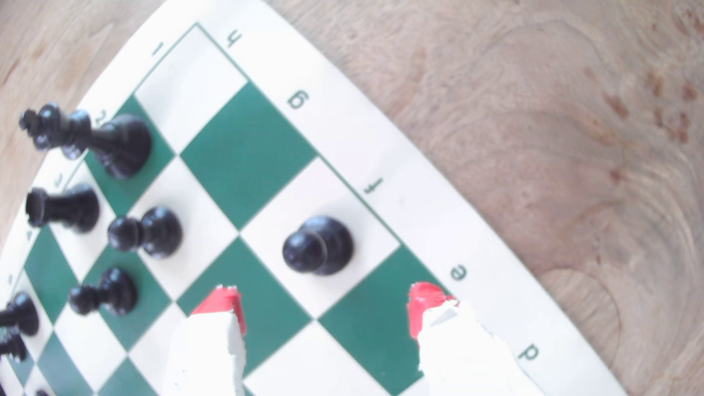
Q1. Along the viewing direction, how far away is pixel (x=76, y=242)?
A1. 0.152 m.

Q2. At what distance from the camera does pixel (x=124, y=153) appear?
A2. 0.139 m.

Q3. What's the distance to pixel (x=614, y=325) from the camera position?
A3. 0.129 m.

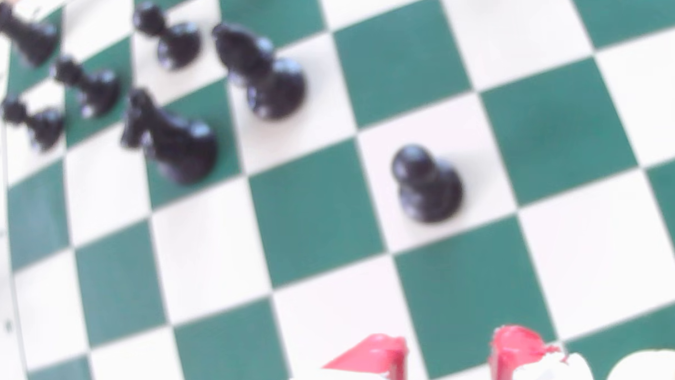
Q4. Along the viewing direction, how far away is pixel (x=231, y=26)?
A4. 0.179 m.

Q5. At what distance from the camera does pixel (x=213, y=90) appear?
A5. 0.224 m.

Q6. What's the distance to pixel (x=426, y=289) from the camera position?
A6. 0.183 m.

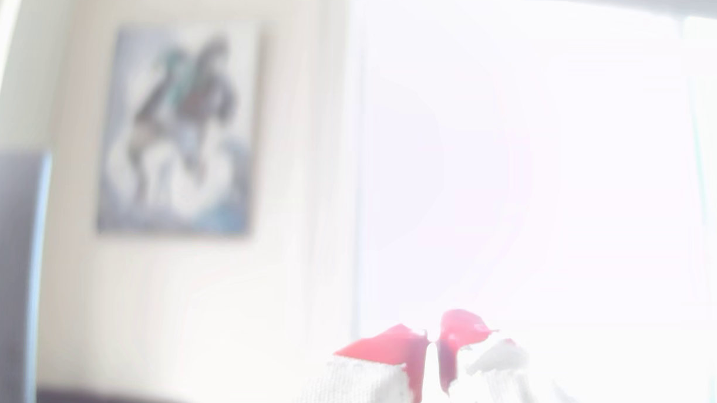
Q7. Along the viewing direction, how far away is pixel (x=504, y=206)?
A7. 1.861 m.

Q8. At what distance from the camera does pixel (x=53, y=94) appear?
A8. 1.840 m.

Q9. What's the distance to pixel (x=441, y=276) from the camera position?
A9. 1.821 m.

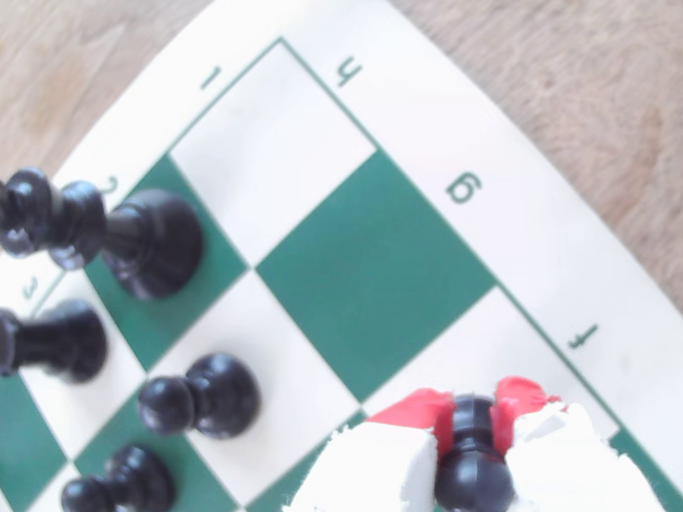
Q10. Along the viewing direction, how far away is pixel (x=461, y=259)?
A10. 0.132 m.

Q11. At what distance from the camera does pixel (x=183, y=424) appear?
A11. 0.119 m.

Q12. What's the distance to pixel (x=310, y=265) from the camera position?
A12. 0.141 m.

